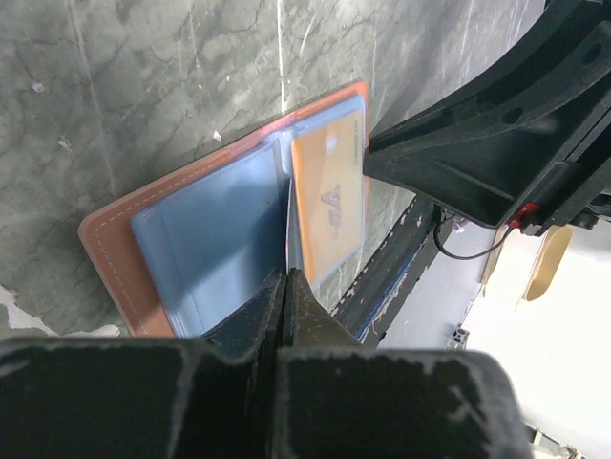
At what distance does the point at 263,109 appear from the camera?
0.506 ft

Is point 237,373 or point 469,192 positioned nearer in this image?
point 237,373

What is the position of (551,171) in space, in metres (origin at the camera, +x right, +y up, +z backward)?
(0.116, 0.028, -0.173)

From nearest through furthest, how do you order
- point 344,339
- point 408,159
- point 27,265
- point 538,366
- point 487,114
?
point 344,339, point 27,265, point 487,114, point 408,159, point 538,366

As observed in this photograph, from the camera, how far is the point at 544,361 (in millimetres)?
1045

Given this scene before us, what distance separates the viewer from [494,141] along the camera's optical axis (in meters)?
0.181

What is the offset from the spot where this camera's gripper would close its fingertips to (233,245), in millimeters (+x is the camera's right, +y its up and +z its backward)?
(-30, 13, -4)

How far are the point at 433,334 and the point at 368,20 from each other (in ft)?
1.677

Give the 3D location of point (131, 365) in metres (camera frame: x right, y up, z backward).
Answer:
(-0.016, -0.012, -0.033)

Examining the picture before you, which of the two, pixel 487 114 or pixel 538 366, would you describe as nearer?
pixel 487 114

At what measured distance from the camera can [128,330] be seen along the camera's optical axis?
137mm

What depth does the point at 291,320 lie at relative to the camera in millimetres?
93

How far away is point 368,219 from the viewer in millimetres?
267

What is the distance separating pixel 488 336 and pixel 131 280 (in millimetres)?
1070

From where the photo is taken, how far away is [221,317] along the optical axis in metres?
0.161

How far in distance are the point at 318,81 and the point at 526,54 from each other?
0.317ft

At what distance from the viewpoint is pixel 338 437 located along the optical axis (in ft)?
0.098

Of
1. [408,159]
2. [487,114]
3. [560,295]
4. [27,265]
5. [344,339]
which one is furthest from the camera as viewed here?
[560,295]

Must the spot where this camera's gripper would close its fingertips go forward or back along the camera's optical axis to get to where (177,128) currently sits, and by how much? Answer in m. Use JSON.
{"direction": "back", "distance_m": 0.023}

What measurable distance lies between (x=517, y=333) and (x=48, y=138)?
1174mm

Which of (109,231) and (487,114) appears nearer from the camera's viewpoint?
(109,231)

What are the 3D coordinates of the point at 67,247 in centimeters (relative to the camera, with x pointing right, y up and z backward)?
(-7.1, -0.5, -11.0)

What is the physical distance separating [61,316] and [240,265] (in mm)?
67

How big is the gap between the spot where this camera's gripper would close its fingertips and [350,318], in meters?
0.160

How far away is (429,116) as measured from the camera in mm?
199

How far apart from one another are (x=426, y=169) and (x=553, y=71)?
0.232 feet

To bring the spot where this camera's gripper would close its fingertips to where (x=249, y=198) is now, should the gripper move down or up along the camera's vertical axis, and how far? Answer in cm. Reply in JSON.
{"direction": "up", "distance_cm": 3.2}
